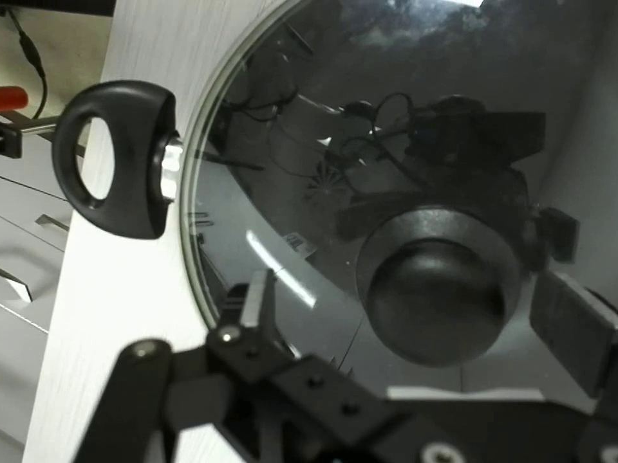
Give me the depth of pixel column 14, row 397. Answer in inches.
That's 26.4 inches.
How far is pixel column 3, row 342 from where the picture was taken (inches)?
29.5 inches from the camera.
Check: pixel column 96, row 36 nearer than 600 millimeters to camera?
Nope.
